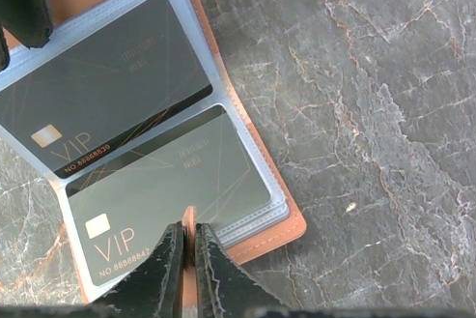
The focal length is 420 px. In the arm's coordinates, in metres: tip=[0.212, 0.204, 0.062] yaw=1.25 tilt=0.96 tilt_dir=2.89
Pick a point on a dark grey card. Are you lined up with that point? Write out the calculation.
Dark grey card: at (126, 77)
Going straight down, the gripper lands at: (202, 227)
Gap right in the picture ≈ -0.028 m
Gap up in the picture ≈ 0.063 m
Picture right, in the arm's axes = (cos(yaw), sin(yaw)) = (cos(1.25), sin(1.25)) = (0.315, 0.949)
Picture up, in the arm's axes = (-sin(yaw), cos(yaw)) = (-0.949, 0.315)
Move = gap right × picture right + gap up × picture up = -0.028 × (0.315, 0.949) + 0.063 × (-0.949, 0.315) = (-0.069, -0.007) m
Target = tip + move = (0.212, 0.204) + (-0.069, -0.007) = (0.143, 0.197) m
Distance to move = √((-0.069)² + (-0.007)²) = 0.069 m
Lined up (within 0.02 m)? 0.069 ≥ 0.02, so no
